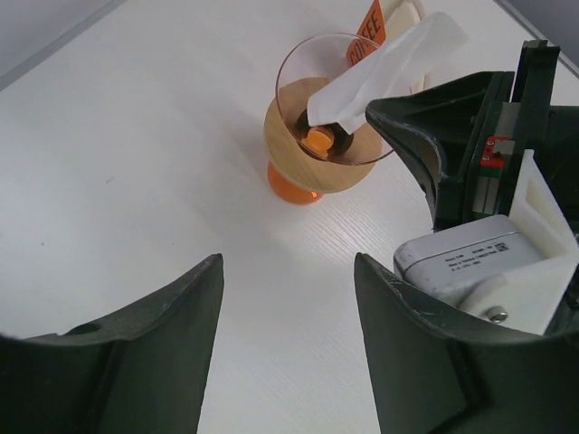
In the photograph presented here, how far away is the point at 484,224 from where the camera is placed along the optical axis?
4.63 inches

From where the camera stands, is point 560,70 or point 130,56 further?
point 560,70

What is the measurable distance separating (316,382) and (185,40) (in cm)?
49.4

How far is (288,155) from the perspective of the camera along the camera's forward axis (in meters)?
0.339

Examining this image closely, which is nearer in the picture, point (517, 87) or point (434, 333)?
point (434, 333)

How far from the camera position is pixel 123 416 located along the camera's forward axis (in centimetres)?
6.7

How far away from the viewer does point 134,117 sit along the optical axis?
0.462 metres

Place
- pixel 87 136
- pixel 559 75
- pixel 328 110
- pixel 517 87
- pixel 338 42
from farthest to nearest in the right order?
pixel 559 75 → pixel 87 136 → pixel 338 42 → pixel 328 110 → pixel 517 87

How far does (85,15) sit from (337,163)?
1.357ft

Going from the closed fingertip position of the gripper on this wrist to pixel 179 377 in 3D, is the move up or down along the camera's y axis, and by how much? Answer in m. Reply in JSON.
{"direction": "down", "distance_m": 0.024}

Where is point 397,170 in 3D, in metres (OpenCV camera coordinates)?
(0.152, -0.071, 0.511)

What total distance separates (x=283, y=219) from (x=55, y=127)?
1.025 ft

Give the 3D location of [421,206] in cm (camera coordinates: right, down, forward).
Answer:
(18.5, -1.9, 50.7)

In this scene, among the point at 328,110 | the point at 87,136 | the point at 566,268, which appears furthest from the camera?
the point at 87,136

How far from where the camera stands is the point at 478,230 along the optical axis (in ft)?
0.379

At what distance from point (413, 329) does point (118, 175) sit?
449 mm

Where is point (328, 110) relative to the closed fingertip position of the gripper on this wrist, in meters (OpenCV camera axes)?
(0.028, -0.096, 0.105)

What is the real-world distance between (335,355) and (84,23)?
55.6 cm

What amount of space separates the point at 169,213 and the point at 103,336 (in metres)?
0.401

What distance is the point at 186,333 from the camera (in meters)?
0.099

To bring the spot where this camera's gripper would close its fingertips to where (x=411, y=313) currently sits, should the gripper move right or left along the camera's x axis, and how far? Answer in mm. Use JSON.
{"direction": "right", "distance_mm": 31}

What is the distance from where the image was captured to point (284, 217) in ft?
1.545

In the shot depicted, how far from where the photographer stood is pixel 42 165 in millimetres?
433

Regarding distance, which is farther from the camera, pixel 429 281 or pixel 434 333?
pixel 429 281

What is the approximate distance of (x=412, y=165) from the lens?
0.205 metres

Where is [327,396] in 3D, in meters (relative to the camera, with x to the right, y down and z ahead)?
(0.043, 0.221, 0.440)

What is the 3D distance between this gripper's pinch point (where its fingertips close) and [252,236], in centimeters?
31.4
